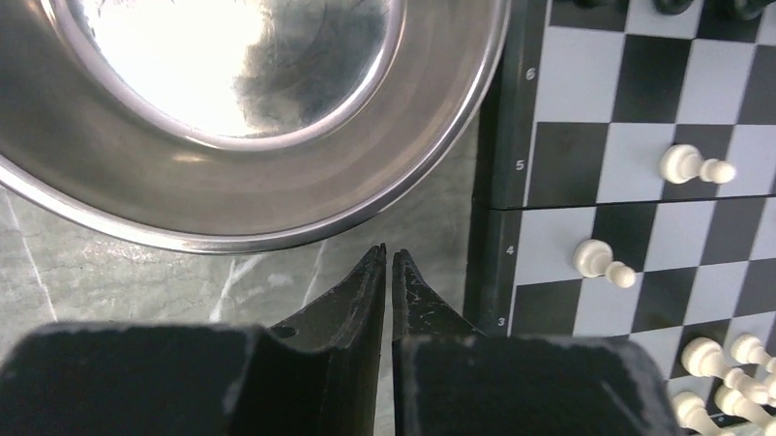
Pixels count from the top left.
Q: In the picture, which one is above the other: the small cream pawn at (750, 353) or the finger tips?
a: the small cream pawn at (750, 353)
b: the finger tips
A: b
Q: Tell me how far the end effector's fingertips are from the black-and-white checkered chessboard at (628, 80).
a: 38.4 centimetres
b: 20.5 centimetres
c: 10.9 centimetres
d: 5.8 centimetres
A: c
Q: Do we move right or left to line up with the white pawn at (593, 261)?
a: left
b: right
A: b
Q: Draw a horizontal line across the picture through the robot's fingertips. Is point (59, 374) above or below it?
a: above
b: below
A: b
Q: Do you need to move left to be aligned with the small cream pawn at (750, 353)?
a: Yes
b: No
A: b
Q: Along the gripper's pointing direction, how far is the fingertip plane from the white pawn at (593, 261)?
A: 0.8 centimetres.
